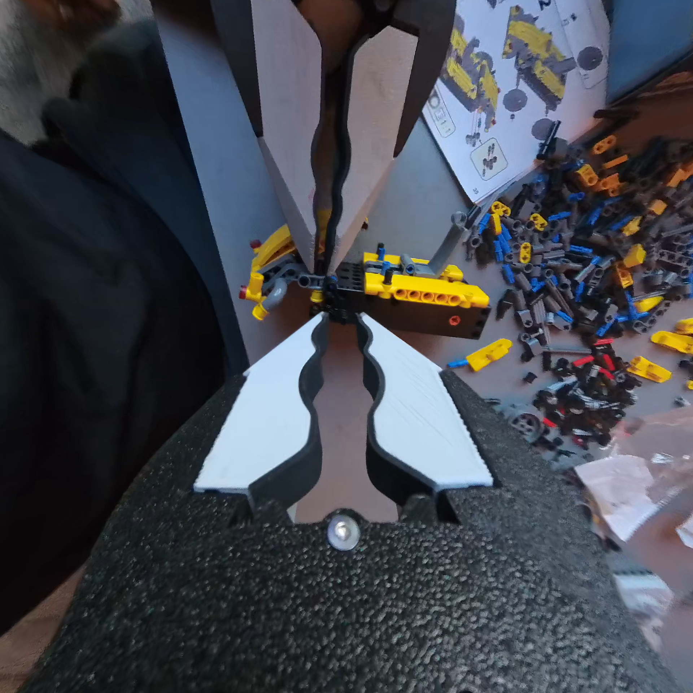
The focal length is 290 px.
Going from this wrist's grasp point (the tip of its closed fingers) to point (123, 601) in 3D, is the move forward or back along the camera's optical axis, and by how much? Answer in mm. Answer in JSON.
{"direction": "back", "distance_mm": 109}

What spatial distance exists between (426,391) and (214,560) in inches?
2.57

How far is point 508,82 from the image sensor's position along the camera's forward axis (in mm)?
200

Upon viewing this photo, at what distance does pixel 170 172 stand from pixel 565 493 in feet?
1.256

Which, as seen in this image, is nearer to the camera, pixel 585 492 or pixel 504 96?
pixel 504 96

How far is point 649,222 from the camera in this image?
0.713 ft

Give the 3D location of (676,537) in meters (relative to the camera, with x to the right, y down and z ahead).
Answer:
(0.332, 0.193, 0.293)

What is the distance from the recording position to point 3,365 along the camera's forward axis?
153mm

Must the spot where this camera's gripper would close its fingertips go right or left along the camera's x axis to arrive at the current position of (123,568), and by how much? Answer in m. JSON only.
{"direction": "left", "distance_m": 0.038}

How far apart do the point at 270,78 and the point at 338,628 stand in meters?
0.161

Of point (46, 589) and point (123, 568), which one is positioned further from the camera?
point (46, 589)

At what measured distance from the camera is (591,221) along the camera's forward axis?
0.217m

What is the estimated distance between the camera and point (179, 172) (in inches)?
11.55

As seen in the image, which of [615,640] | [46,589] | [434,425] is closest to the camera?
[615,640]

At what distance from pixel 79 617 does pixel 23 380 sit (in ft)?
0.595

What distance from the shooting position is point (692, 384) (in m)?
0.251

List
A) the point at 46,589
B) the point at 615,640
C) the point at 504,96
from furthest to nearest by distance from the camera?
1. the point at 46,589
2. the point at 504,96
3. the point at 615,640

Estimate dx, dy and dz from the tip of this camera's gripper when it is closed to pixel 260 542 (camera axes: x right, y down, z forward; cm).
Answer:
(-1.4, 4.8, -10.3)

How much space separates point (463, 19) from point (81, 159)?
0.363 meters

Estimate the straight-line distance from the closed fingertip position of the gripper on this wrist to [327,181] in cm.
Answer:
13.0

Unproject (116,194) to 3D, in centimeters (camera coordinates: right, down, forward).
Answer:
(-21.8, -14.4, 27.4)

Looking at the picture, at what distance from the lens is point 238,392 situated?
3.46 inches

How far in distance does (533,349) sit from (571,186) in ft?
0.410

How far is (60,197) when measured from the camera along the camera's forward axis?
0.696 ft

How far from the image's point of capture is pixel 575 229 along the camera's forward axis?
0.221m

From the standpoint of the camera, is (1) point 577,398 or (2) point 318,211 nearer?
(2) point 318,211

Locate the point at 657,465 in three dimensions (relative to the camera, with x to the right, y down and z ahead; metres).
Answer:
(0.245, 0.093, 0.229)
